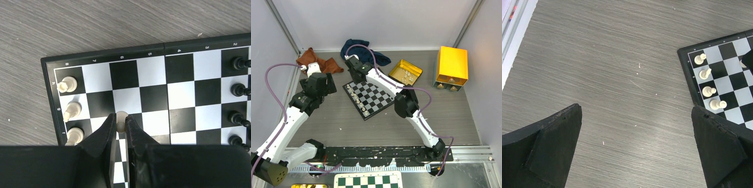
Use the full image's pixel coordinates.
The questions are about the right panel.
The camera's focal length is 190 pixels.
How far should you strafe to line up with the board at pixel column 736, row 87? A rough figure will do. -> Right by 19 cm
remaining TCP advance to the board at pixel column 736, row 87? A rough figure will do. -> About 15 cm
